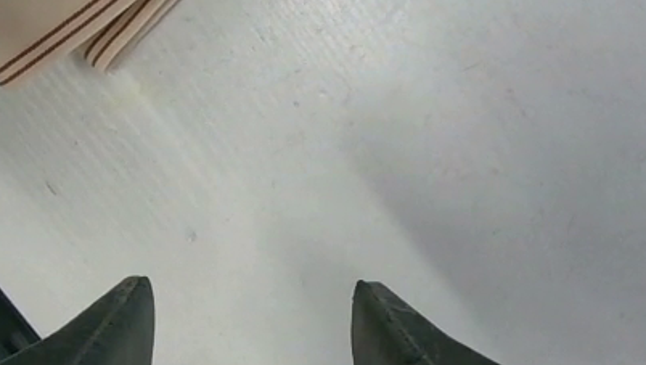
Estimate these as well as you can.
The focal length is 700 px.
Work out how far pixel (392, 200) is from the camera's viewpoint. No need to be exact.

9 inches, roughly.

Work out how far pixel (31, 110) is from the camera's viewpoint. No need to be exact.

9 inches, roughly.

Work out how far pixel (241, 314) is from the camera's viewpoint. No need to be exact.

10 inches, roughly.

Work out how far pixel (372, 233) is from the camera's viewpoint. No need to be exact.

9 inches, roughly.

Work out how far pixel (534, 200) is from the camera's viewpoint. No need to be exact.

8 inches, roughly.

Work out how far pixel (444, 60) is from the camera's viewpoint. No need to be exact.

8 inches, roughly.

